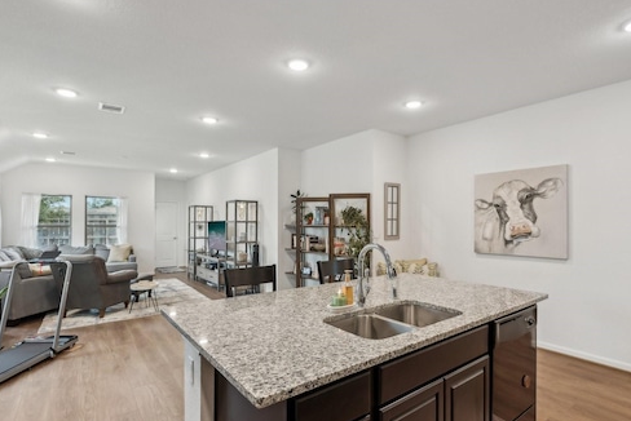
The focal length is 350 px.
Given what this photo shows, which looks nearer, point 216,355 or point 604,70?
point 216,355

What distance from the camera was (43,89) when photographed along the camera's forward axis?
3.33 metres

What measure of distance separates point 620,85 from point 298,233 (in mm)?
4106

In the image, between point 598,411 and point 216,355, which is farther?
point 598,411

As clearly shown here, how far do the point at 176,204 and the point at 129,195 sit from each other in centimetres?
187

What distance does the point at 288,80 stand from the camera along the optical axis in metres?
3.09

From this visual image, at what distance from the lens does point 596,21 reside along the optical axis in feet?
7.06

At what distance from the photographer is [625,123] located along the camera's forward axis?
306 cm

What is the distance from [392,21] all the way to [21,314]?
19.1 ft

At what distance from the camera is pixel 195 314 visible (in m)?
1.83

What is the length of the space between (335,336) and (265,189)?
4951mm

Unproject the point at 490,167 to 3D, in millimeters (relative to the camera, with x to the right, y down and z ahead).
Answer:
(2041, -499, 3990)

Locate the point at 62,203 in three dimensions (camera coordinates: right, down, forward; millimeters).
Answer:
(-5776, -152, 8024)

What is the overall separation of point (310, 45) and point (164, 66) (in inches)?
48.2

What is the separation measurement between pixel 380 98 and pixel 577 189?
6.94ft

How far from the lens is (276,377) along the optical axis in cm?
109

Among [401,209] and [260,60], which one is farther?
[401,209]

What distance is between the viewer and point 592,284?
3.21 metres

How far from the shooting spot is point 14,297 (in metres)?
4.70

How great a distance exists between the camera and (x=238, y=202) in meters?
6.53

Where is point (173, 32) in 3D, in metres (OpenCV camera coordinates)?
(-0.93, -1.17, 2.33)

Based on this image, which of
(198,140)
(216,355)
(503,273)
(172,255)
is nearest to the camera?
(216,355)

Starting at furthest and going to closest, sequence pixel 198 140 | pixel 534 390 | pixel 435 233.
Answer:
pixel 198 140
pixel 435 233
pixel 534 390
